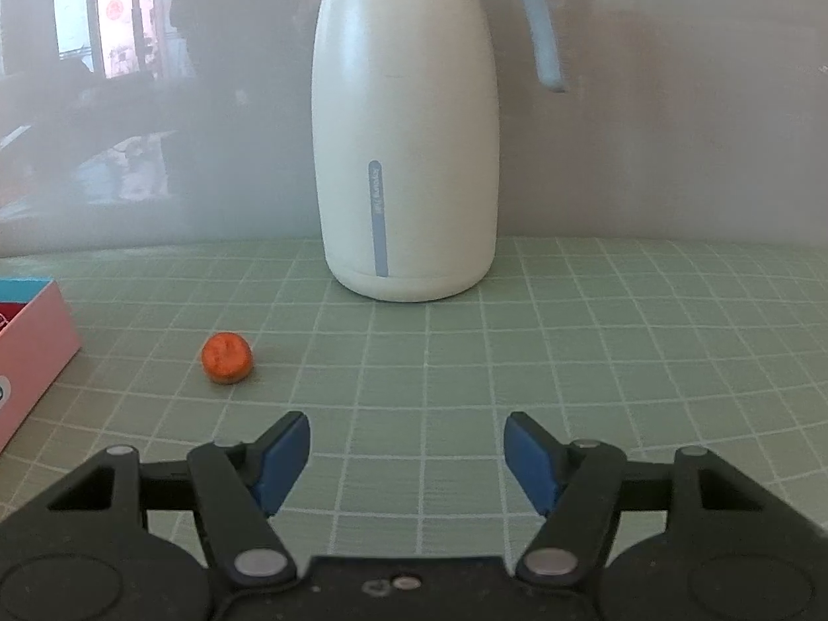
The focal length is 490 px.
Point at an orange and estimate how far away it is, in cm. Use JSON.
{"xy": [226, 353], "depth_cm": 26.9}
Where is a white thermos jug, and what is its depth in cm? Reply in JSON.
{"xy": [406, 108], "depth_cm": 27.0}
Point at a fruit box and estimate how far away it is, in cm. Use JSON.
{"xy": [24, 326], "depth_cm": 24.1}
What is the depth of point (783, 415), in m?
0.22
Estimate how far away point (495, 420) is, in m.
0.24
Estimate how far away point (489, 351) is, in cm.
29.0
